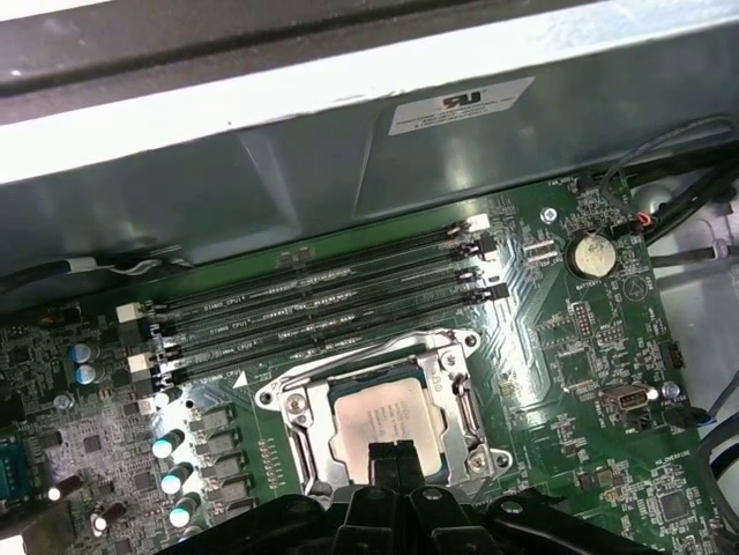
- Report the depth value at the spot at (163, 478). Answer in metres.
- 0.186 m
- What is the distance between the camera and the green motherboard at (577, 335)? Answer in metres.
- 0.213 m
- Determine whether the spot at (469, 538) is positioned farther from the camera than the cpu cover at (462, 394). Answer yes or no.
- No
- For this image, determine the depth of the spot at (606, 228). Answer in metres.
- 0.217 m
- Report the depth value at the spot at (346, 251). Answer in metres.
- 0.205 m
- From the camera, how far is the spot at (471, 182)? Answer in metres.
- 0.182 m
